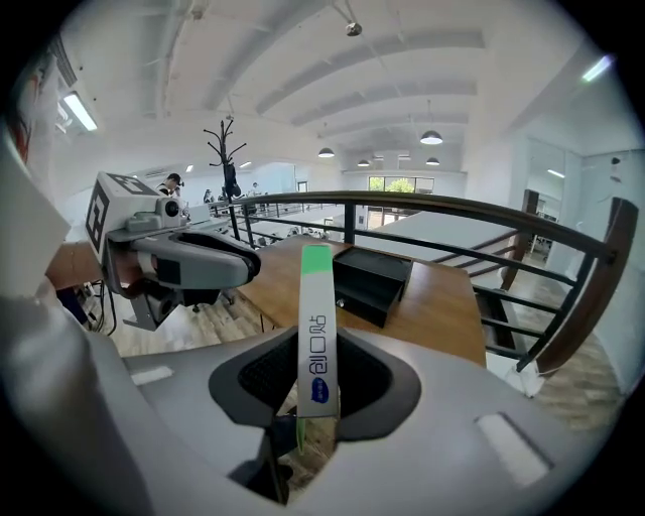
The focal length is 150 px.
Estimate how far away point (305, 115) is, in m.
3.460
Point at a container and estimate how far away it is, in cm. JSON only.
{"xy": [372, 283], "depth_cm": 43.6}
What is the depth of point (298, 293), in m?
0.459
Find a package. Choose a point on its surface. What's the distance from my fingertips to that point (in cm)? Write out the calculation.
Where the fingertips would meet: at (311, 325), depth ≈ 10.7 cm
Package: at (317, 334), depth ≈ 8.8 cm
Forward = object depth - fingertip depth = 8.8 - 10.7 = -1.9 cm
Right of the fingertips ≈ 0.5 cm
Down from the fingertips ≈ -0.4 cm
Straight-line distance = sqrt(forward^2 + right^2 + down^2) = sqrt((-1.9)^2 + 0.5^2 + (-0.4)^2) = 2.0 cm
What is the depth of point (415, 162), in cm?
457.7
